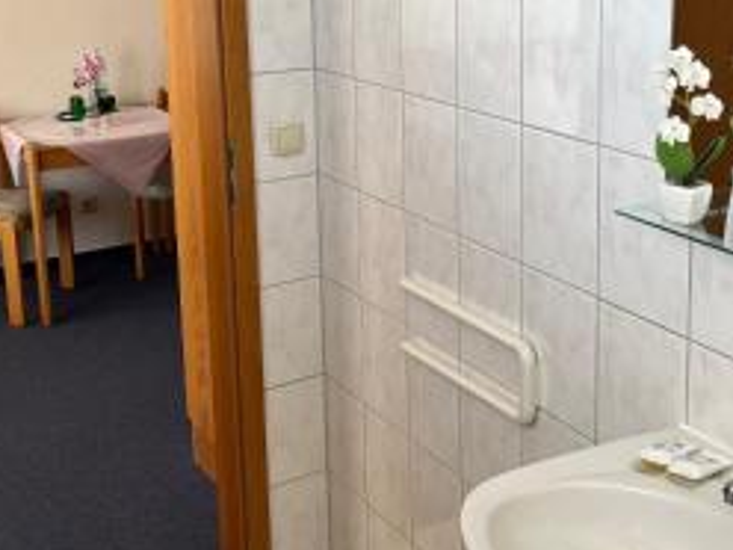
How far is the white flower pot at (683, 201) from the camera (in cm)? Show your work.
Endpoints: (659, 199), (712, 199)
True span ≈ 7.2 cm
Span in the image = 712 - 659 = 53 px
Focal length ≈ 1130 px
Distance = focal length · true span / span in the image = 1130 · 7.2 / 53 = 153.5 cm
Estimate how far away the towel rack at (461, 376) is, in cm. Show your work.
Endpoints: (399, 284), (542, 374)
True span ≈ 32.1 cm
Span in the image = √((542 - 399)² + (374 - 284)²) = 169 px
Distance = focal length · true span / span in the image = 1130 · 32.1 / 169 = 214.6 cm
